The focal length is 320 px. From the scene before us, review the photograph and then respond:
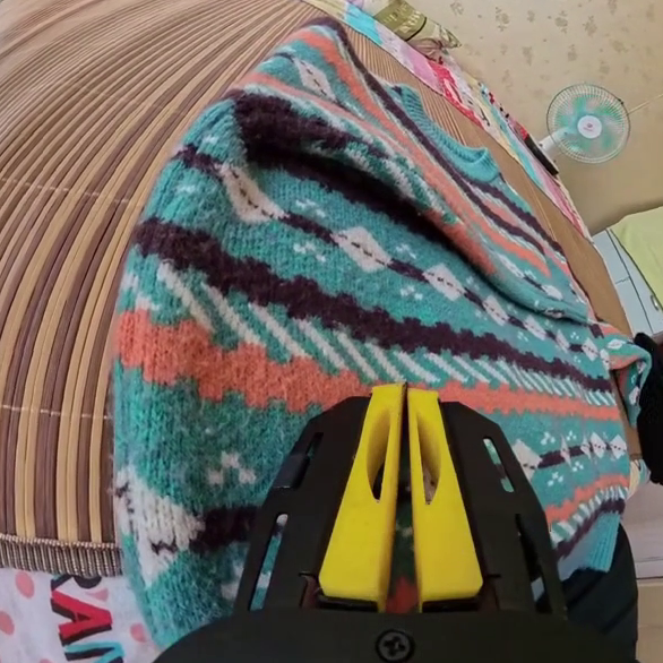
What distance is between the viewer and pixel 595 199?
1820mm

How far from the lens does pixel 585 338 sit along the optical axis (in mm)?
411

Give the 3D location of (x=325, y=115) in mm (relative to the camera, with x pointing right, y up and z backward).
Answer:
(-12, 157, -211)

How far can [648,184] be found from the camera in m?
1.544

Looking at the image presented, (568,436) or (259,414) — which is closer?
(259,414)

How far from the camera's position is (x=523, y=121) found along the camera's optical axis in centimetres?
150.9

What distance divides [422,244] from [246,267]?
0.164 m

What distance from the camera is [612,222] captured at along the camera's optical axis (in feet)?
6.374

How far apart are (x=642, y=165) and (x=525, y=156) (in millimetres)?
1488

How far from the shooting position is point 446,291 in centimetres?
26.1

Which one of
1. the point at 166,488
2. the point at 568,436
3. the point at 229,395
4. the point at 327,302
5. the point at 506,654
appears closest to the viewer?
the point at 506,654

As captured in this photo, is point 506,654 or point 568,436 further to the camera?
point 568,436

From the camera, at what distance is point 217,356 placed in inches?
5.24

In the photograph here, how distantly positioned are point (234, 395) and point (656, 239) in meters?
2.984

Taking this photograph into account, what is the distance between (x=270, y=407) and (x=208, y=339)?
4.0 centimetres

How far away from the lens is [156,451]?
9.8 cm

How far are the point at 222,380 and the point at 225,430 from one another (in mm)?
20

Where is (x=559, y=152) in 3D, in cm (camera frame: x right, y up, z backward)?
(118.1, 109.9, -137.9)

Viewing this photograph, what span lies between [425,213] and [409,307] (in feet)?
0.289

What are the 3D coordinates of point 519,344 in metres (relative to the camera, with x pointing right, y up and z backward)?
(0.196, -0.008, -0.298)

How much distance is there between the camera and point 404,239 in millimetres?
256

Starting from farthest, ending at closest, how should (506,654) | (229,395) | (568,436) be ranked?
1. (568,436)
2. (229,395)
3. (506,654)

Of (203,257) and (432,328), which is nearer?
(203,257)
